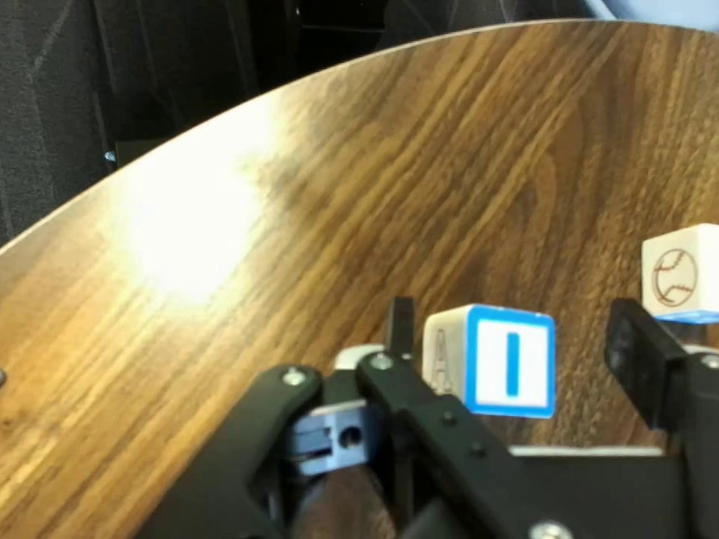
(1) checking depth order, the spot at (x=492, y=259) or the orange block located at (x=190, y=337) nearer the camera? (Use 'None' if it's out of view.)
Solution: None
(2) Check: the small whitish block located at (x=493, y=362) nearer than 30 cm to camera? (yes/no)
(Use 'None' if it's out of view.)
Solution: Yes
